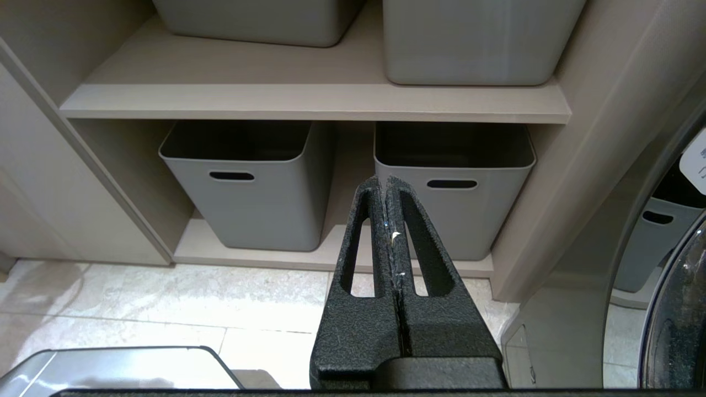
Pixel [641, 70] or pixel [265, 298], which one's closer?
pixel [641, 70]
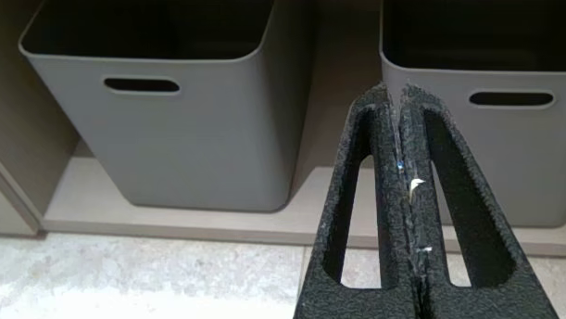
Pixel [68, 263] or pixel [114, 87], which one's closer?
pixel [114, 87]
